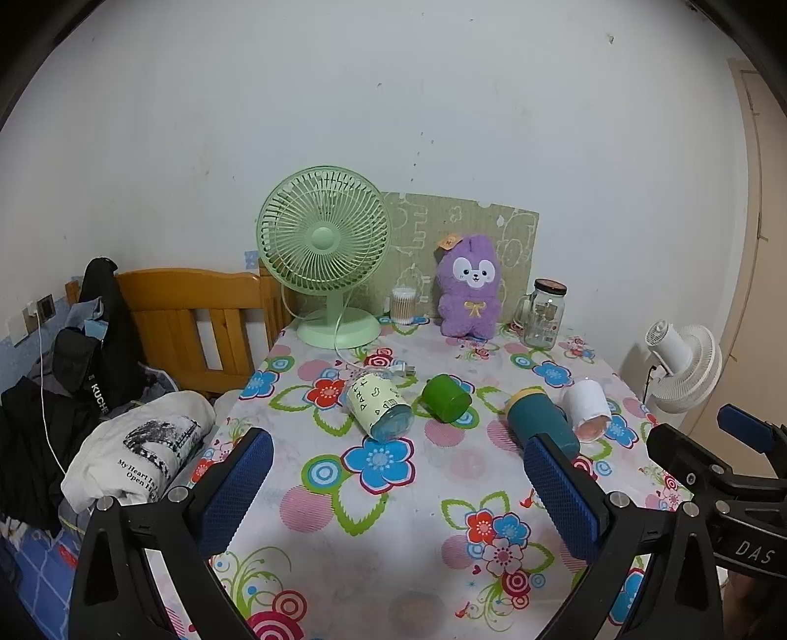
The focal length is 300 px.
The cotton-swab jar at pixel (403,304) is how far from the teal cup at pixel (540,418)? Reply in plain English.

406 mm or so.

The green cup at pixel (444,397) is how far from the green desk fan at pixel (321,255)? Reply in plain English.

275 mm or so.

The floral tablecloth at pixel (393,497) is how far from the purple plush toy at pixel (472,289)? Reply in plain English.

435 mm or so.

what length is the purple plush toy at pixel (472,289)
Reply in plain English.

223 mm.

